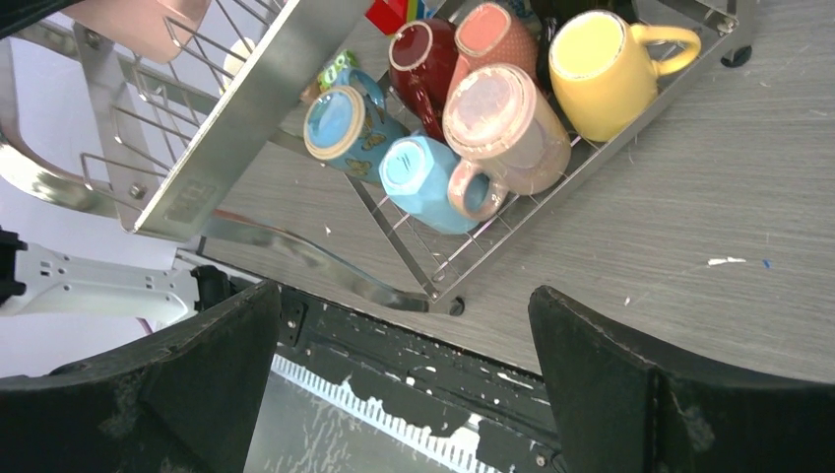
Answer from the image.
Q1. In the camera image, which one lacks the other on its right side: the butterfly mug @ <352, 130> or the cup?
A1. The cup.

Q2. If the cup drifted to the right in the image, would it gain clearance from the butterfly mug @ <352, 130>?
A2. Yes.

